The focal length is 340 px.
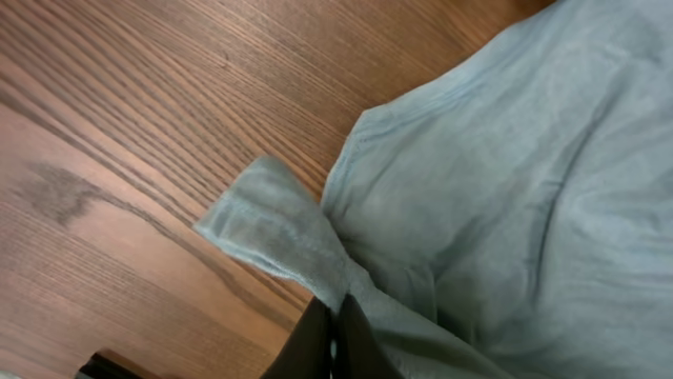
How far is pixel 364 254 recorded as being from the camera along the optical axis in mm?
256

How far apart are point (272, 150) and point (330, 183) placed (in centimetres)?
4.7

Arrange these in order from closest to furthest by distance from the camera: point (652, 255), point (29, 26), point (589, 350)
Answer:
point (29, 26) → point (652, 255) → point (589, 350)

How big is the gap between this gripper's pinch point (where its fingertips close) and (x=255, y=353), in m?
0.217

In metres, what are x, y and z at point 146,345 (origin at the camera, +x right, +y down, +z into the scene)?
(-0.155, 0.126, 0.274)

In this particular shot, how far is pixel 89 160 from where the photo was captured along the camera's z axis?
0.238m

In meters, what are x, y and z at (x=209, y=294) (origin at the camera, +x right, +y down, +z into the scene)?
(-0.099, 0.081, 0.264)

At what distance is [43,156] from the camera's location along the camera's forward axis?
0.237 m

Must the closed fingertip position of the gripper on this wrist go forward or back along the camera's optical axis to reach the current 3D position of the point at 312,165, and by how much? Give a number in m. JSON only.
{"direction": "forward", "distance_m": 0.145}

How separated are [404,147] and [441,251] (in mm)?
83

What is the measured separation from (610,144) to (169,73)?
0.308 metres

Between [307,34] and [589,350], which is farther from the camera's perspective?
[589,350]

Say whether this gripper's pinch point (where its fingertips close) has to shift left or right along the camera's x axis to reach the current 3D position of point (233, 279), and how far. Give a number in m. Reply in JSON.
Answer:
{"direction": "left", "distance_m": 0.078}

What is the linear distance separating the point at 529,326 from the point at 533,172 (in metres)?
0.128

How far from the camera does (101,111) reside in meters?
0.230

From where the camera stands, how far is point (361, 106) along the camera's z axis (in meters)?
0.231

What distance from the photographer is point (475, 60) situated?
225mm

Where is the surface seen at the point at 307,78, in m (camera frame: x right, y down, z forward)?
(-0.020, -0.074, 0.227)

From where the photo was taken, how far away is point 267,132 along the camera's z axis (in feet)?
0.770

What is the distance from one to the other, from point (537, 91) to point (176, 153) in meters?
0.252

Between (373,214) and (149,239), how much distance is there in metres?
0.167

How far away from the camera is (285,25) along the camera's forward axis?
8.61 inches

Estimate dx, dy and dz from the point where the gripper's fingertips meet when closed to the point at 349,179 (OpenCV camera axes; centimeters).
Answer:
(1.0, -4.1, 14.8)

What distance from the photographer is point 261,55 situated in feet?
0.731

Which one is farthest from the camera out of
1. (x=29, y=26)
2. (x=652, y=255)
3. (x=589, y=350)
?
(x=589, y=350)
